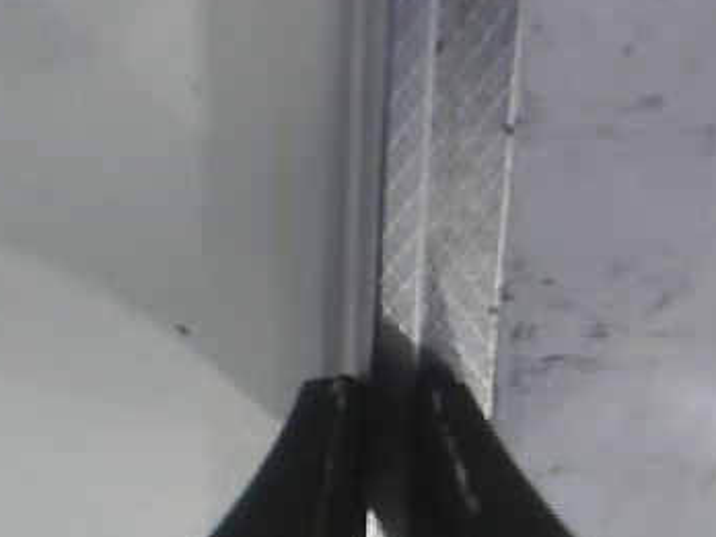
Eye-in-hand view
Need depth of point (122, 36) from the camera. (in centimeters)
11.5 cm.
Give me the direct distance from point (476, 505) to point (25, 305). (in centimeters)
Around 6.3 cm, point to point.
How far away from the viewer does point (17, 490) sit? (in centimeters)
It's 13.4 cm away.
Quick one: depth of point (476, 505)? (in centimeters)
Its depth is about 9.0 cm.
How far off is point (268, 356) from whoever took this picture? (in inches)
I'd say 5.3 in.
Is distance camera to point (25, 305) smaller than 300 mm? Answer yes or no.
Yes.
